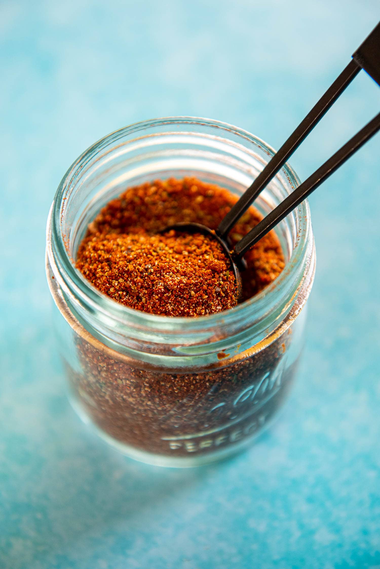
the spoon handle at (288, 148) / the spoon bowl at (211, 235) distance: 0.04 m
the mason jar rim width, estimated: 0.07 m
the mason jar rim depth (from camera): 0.19 m
